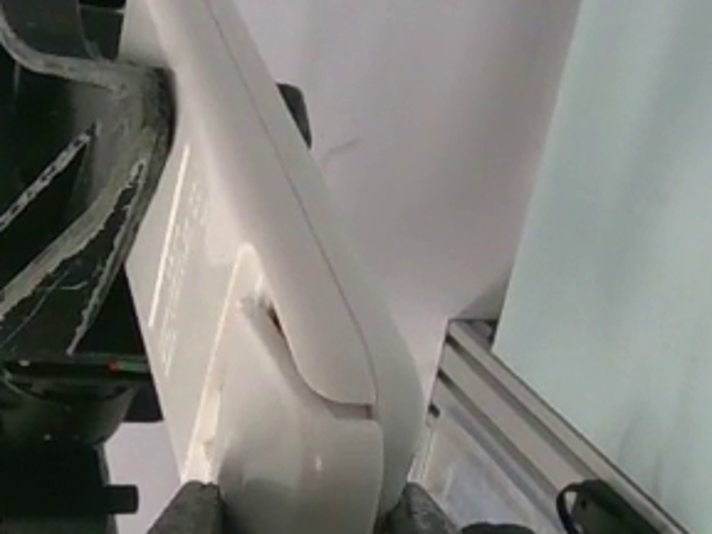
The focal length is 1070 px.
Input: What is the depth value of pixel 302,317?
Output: 12.7 cm, roughly.
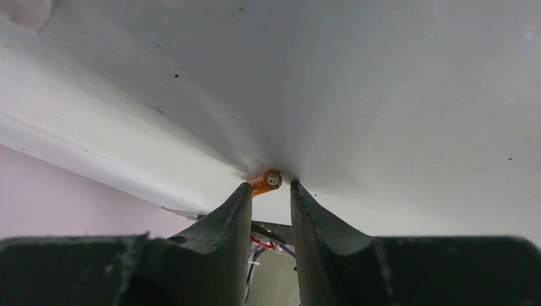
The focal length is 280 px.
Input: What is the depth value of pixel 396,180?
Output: 10.3 cm, roughly.
